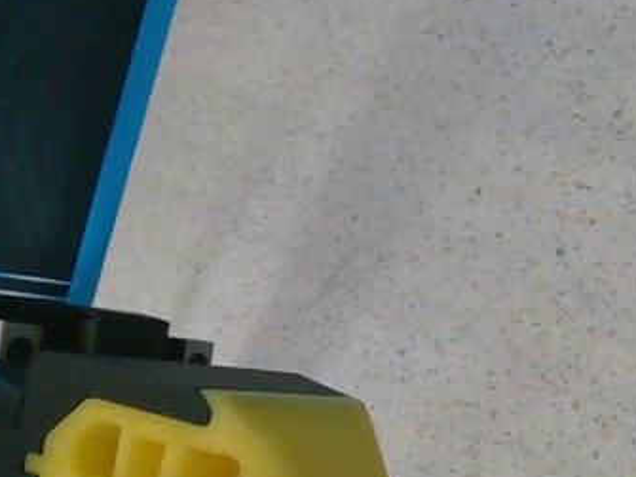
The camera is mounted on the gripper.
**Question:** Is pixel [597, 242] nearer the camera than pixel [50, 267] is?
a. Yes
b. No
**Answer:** a

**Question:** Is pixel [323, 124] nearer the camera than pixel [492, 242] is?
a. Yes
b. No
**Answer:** b

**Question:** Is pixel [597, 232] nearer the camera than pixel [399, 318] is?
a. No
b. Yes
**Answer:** b

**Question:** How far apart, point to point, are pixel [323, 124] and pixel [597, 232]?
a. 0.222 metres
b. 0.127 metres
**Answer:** a

